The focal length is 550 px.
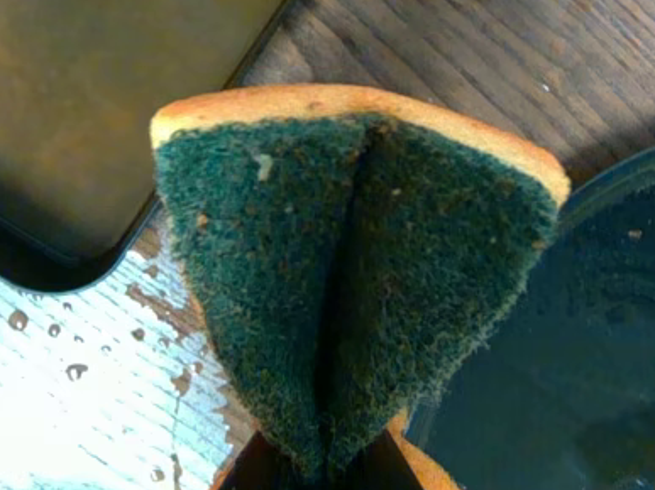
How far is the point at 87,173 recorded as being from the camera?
211 millimetres

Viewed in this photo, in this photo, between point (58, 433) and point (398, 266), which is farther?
point (58, 433)

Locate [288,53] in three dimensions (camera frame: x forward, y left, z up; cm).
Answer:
(22.3, 1.6, 7.9)

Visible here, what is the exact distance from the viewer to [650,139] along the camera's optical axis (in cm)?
25.5

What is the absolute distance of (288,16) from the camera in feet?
0.73

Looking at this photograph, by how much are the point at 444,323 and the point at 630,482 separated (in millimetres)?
256

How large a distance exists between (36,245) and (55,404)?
0.07 m

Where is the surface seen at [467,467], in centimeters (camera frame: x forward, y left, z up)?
(24.7, -6.3, -9.9)

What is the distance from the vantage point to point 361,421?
0.238ft

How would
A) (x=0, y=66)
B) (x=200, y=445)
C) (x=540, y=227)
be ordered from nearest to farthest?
1. (x=540, y=227)
2. (x=0, y=66)
3. (x=200, y=445)

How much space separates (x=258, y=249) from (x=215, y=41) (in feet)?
0.56

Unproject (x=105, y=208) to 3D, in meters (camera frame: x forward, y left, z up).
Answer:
(0.213, 0.087, 0.014)

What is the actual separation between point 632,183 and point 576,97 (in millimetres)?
46

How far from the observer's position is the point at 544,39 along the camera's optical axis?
24.2 centimetres

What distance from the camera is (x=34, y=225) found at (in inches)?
8.22

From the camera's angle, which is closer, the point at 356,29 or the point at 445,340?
the point at 445,340

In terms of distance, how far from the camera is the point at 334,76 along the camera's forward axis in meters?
0.23

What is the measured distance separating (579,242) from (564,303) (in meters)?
0.03

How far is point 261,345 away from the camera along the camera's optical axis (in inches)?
2.80

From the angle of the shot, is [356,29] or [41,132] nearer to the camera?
[41,132]

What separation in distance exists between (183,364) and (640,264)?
8.20 inches

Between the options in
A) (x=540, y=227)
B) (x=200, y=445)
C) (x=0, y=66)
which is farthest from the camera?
(x=200, y=445)

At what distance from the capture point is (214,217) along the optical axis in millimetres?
66
